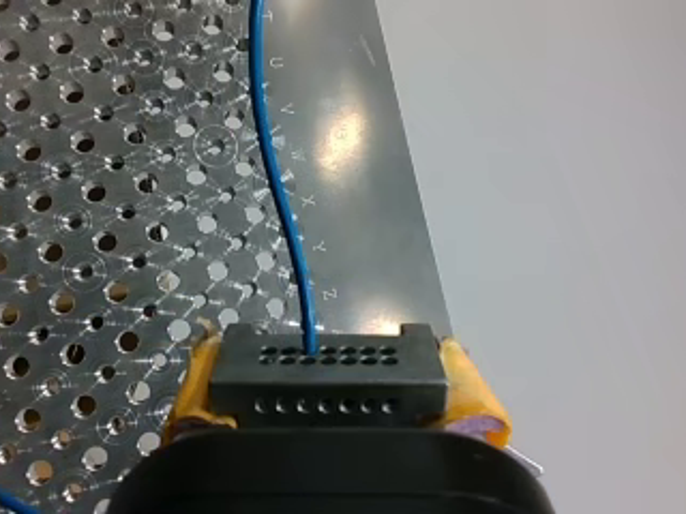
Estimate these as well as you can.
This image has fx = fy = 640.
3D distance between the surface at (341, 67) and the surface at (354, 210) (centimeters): 6.3
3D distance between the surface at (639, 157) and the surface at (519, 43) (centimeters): 8.2
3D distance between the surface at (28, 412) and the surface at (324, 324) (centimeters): 11.7
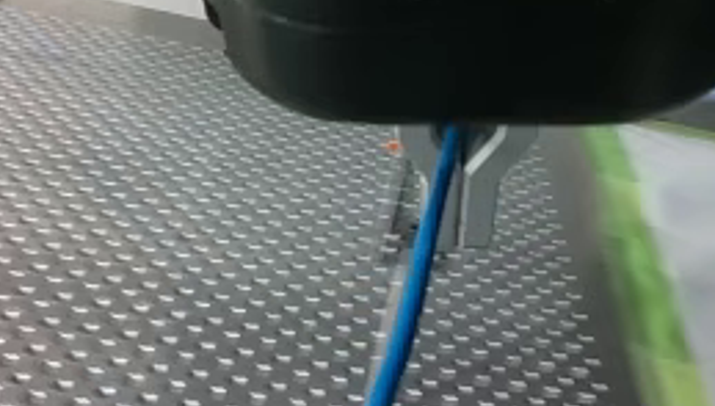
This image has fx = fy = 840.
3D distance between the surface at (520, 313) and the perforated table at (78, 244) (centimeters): 26.8
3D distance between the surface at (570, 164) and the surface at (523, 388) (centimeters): 28.4
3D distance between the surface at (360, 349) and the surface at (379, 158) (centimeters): 21.4
